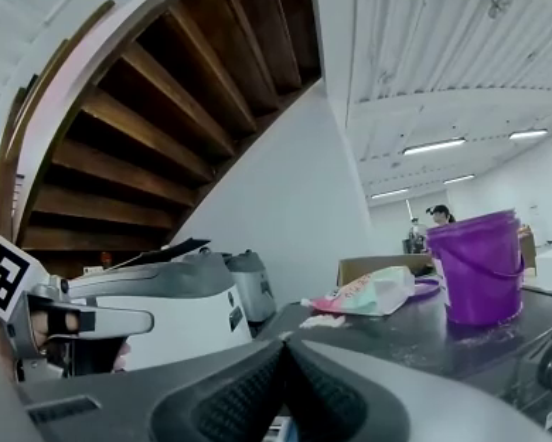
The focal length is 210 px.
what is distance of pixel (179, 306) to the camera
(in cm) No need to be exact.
I'd say 46 centimetres.
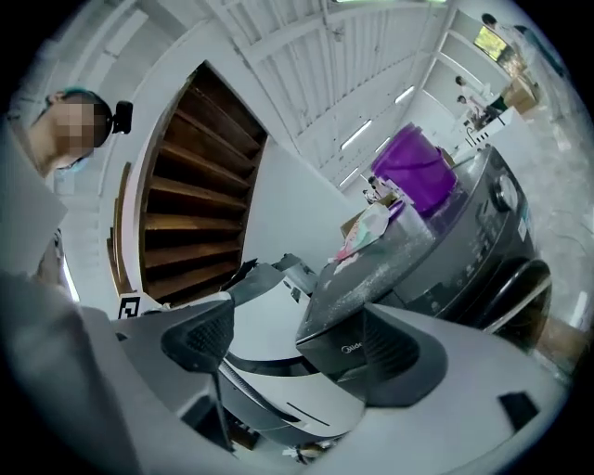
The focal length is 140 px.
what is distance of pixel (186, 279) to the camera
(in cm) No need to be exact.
I'd say 114 centimetres.
